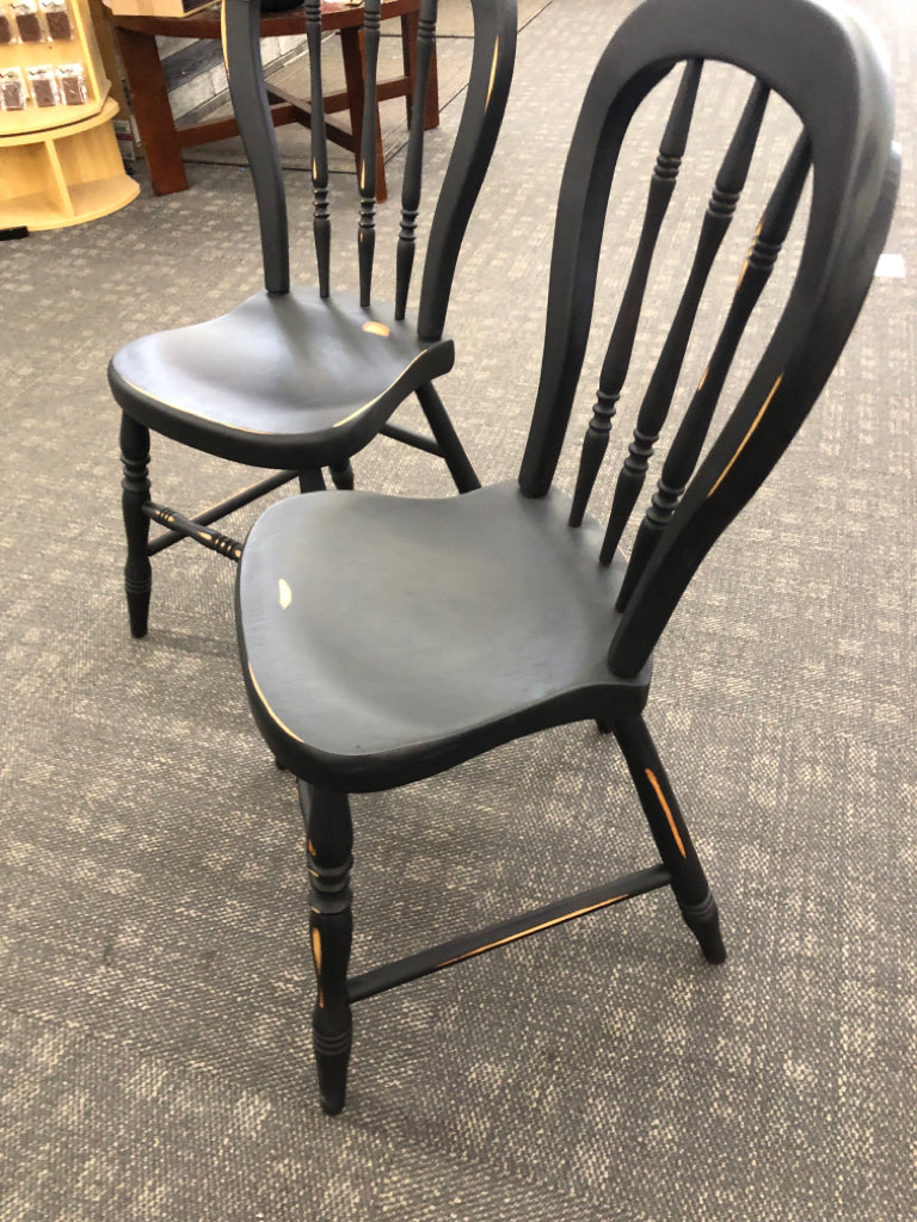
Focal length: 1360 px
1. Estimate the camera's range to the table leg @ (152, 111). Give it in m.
3.30
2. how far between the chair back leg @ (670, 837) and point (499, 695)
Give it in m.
0.32
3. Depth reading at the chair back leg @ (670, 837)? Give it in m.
1.49
